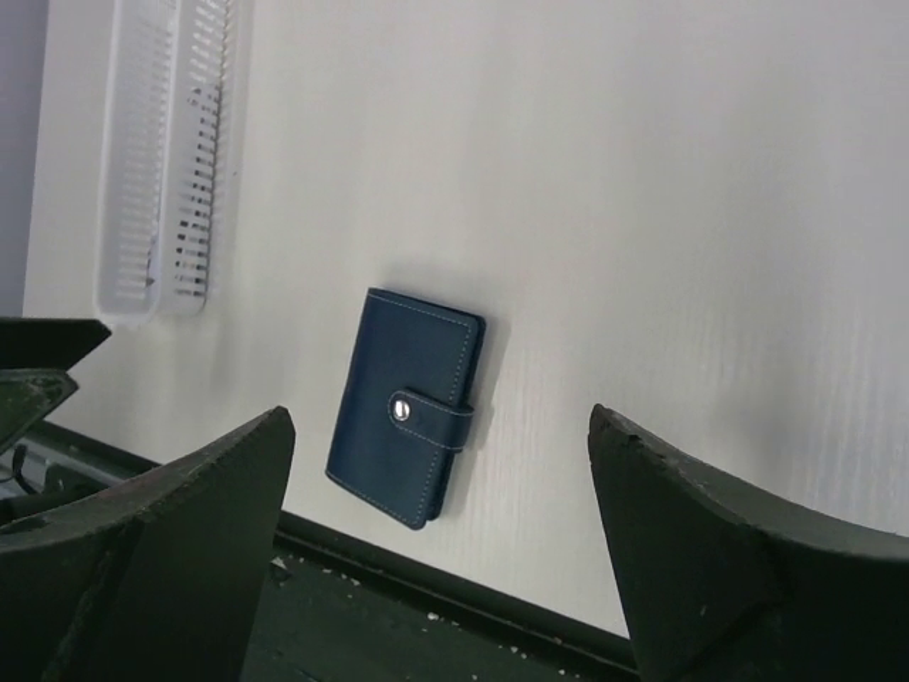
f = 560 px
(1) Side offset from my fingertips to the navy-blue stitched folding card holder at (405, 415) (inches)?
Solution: left 0.8
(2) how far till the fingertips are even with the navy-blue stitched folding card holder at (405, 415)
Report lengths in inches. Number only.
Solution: 2.6
